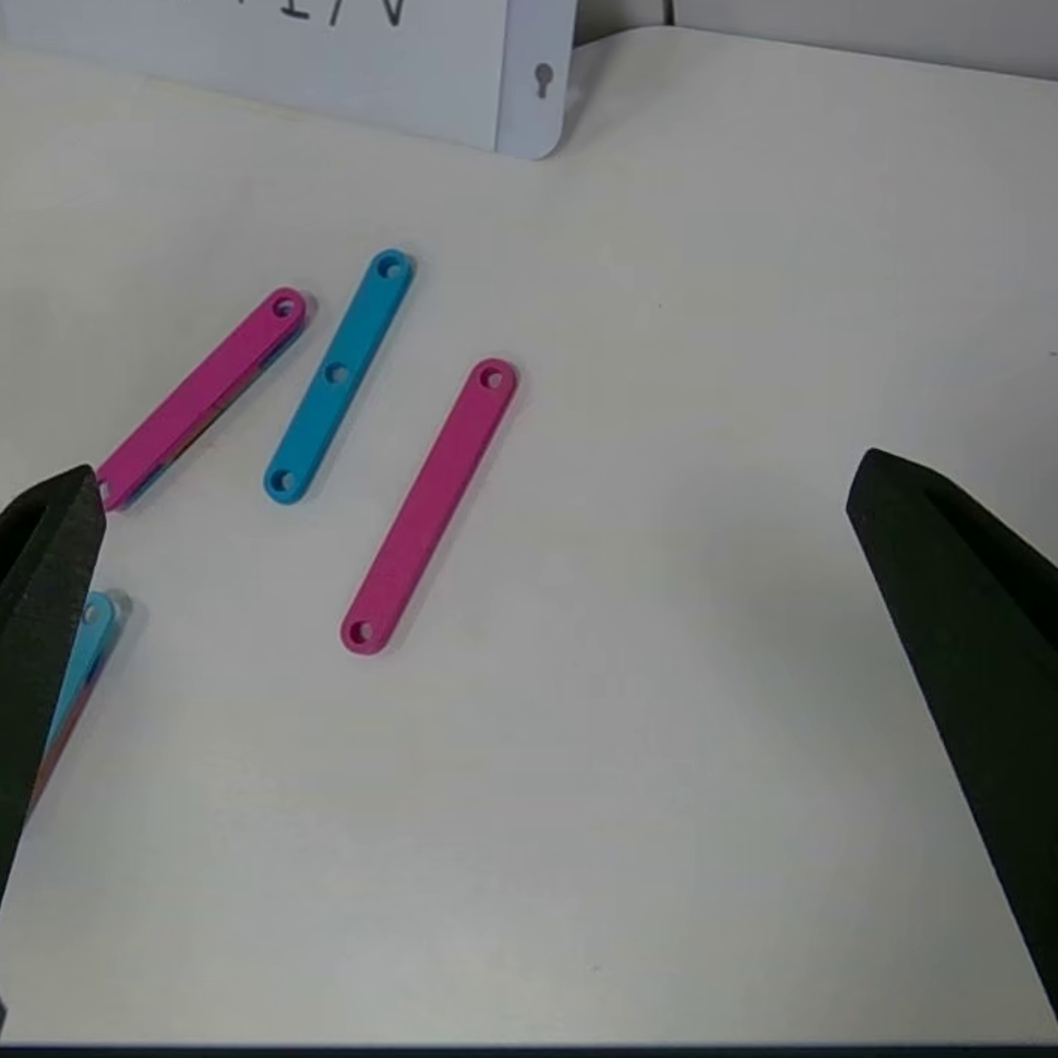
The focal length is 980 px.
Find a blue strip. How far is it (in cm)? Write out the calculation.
Pixel: (390, 272)
Edge pixels: (276, 501), (401, 252)
Apparent size = √((401 − 276)² + (501 − 252)²) = 279 px
Physical size ≈ 11.9 cm
Distance from the camera = focal length × physical size ÷ apparent size = 980 × 11.9 ÷ 279 = 41.8 cm
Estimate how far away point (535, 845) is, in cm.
34.7
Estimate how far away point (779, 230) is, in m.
0.375
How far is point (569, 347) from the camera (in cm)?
39.1
